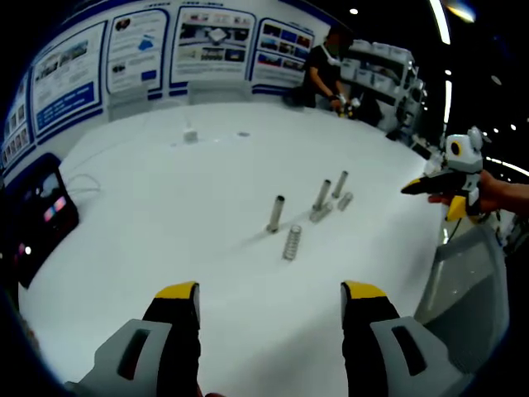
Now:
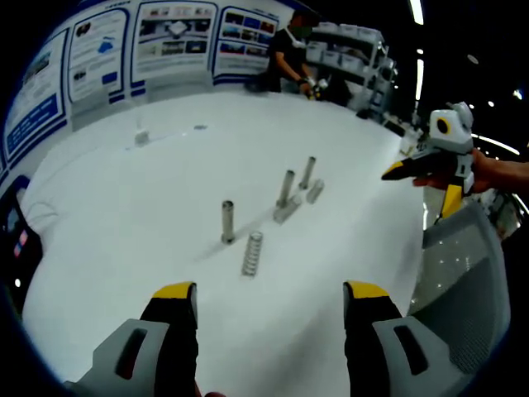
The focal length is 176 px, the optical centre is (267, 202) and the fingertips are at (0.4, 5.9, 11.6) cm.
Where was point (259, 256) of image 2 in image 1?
[297, 245]
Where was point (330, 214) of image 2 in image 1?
[356, 221]
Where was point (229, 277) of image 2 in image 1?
[271, 260]
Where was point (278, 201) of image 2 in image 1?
[314, 205]
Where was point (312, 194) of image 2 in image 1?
[342, 203]
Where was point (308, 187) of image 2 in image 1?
[339, 197]
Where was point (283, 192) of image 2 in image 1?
[320, 198]
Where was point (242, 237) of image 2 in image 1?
[284, 230]
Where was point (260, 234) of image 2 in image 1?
[299, 228]
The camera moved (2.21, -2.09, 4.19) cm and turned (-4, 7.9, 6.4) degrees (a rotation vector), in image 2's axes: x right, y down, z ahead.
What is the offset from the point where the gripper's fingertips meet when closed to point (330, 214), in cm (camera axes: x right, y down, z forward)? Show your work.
Same point in image 1: (356, 221)
Lens distortion: small
Without the rotation = (356, 221) rotated by (4, -7.9, -6.4) degrees = (328, 200)
Parallax in y = 200 - 214 = -14 px
Pixels from centre = 200 - 202 = -2 px
Depth = (focal length * move down - pixels from centre * move ahead) / parallax = (176 * (-2.09) - (-2) * 4.19) / (-14) = (-367.84 - (-8.38)) / (-14) = -359.46 / (-14) = 25.7 cm
Right of the camera ≈ 9.7 cm
Down from the camera ≈ 1.8 cm
Offset = (right, down, depth) - fingertips = (9.7, 1.8, 25.7) - (0.4, 5.9, 11.6) = (9.3, -4.1, 14.1) cm
Would closing now pinch that exact spot? no
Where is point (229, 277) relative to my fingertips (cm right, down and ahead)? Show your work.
Same point in image 1: (271, 260)
Lens distortion: too large to triangulate
Depth ≈ 16.7 cm
Right of the camera ≈ -3.9 cm
Down from the camera ≈ 7.7 cm
Offset = (right, down, depth) - fingertips = (-3.9, 7.7, 16.7) - (0.4, 5.9, 11.6) = (-4.3, 1.8, 5.1) cm
Would closing now pinch that exact spot? no
